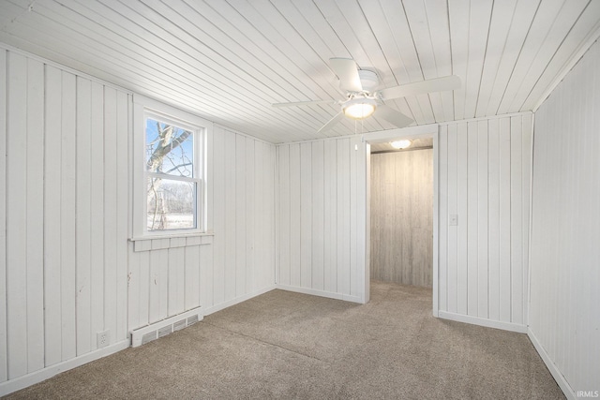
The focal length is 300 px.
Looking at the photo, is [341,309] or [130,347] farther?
[341,309]

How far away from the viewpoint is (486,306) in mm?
3350

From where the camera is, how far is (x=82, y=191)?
2451mm

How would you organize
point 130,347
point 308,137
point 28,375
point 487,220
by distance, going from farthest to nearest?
point 308,137 > point 487,220 > point 130,347 > point 28,375

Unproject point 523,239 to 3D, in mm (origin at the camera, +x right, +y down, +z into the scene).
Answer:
(2408, 424, 3188)

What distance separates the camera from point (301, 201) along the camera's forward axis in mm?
4684

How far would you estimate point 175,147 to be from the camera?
3.37 m

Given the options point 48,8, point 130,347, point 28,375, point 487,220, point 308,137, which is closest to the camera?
point 48,8

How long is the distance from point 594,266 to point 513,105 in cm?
189

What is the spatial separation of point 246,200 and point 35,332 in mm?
2597

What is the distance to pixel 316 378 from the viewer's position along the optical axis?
7.46ft

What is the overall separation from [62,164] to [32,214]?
1.42 ft

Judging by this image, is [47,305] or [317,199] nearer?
[47,305]

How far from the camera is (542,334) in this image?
2.63 m

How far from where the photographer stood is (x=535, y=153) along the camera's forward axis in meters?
2.97

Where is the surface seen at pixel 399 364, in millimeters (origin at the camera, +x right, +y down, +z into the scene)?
(839, 1386, 2486)

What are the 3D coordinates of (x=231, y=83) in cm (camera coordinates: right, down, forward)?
(-60, -101, 257)

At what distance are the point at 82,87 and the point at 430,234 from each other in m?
5.01

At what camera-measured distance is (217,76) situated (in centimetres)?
243

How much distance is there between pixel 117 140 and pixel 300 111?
1809 millimetres

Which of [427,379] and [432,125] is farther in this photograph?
[432,125]

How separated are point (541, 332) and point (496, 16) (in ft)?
8.74

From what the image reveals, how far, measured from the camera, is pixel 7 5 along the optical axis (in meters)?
1.61
